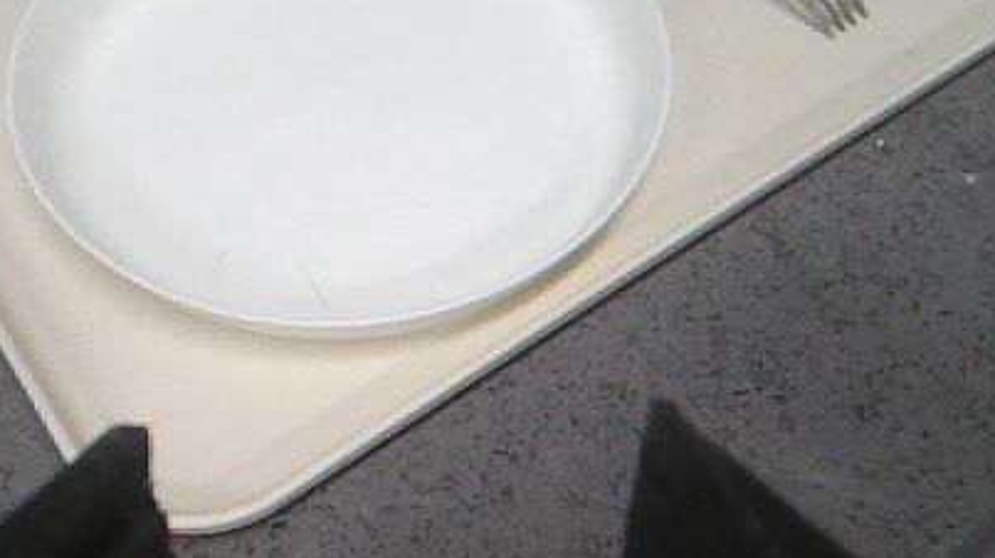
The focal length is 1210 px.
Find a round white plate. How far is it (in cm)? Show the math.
Pixel: (341, 87)
Edges: (11, 90), (667, 90)
Size in the image = 667 - 11 = 656 px
True size ≈ 18.1 cm
Distance = focal length · true size / size in the image = 1210 · 18.1 / 656 = 33.4 cm
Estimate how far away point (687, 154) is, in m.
0.34
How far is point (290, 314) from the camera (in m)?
0.31
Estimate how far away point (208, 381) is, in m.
0.30
